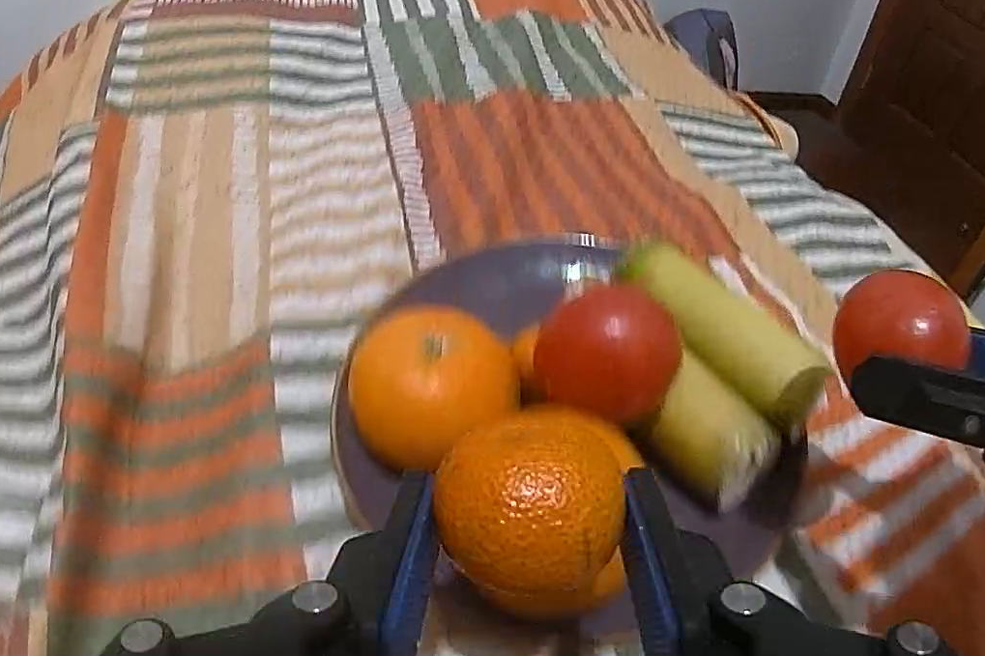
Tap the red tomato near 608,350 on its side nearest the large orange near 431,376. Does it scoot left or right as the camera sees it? right
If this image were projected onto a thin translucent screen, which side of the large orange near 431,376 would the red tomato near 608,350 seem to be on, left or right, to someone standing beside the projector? right
